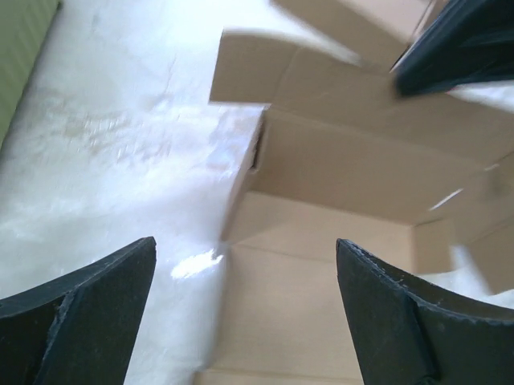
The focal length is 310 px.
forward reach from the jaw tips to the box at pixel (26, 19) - 18.9 centimeters
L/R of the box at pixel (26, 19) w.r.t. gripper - left
